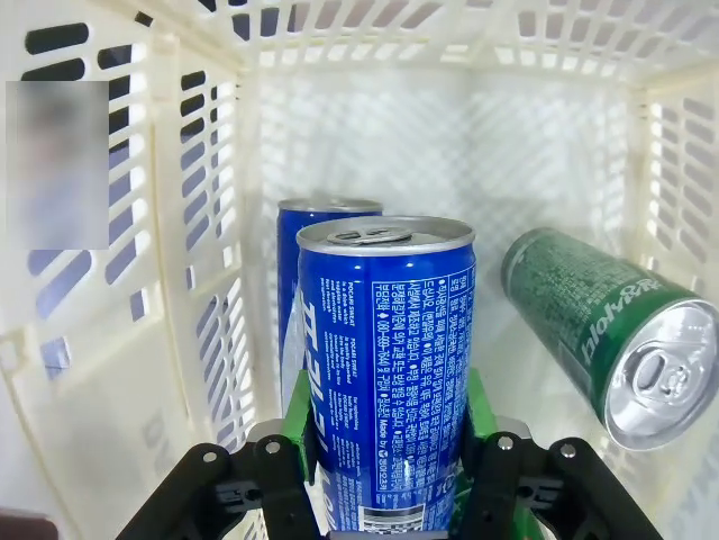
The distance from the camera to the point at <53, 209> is 3 inches.
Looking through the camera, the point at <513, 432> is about 4 inches away.
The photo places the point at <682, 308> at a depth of 4 inches.
